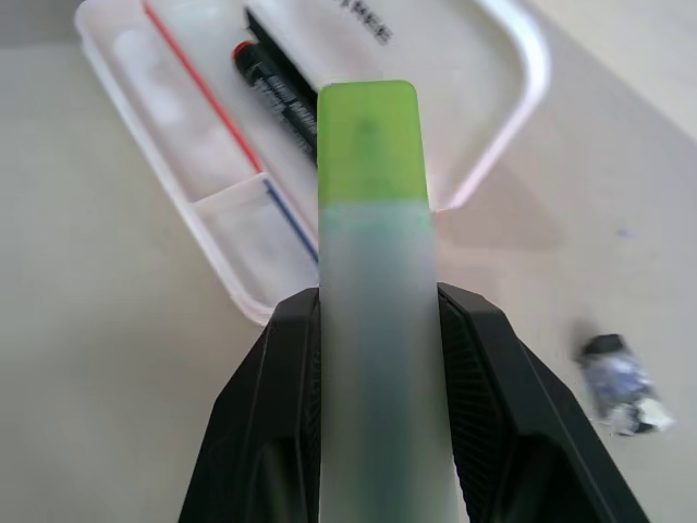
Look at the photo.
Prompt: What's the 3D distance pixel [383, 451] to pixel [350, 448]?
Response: 6 millimetres

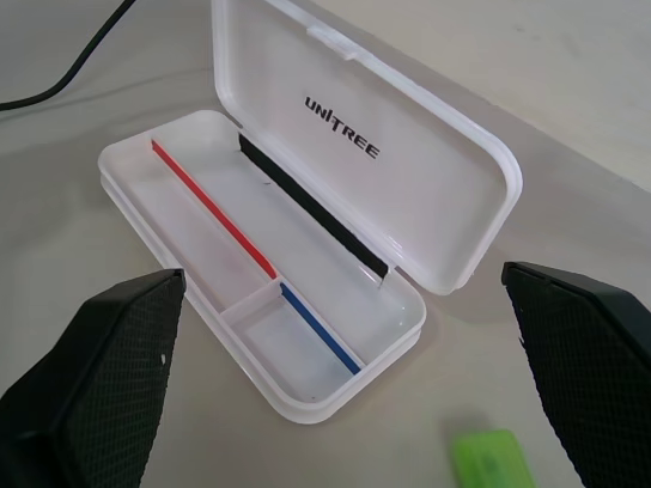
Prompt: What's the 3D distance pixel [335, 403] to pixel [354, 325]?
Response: 44 millimetres

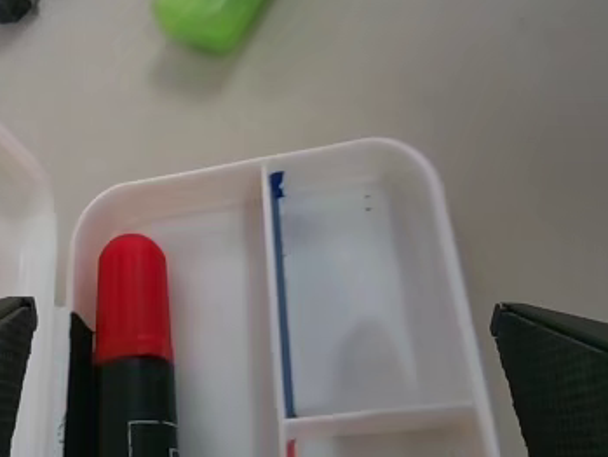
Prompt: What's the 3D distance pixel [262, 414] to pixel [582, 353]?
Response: 86 millimetres

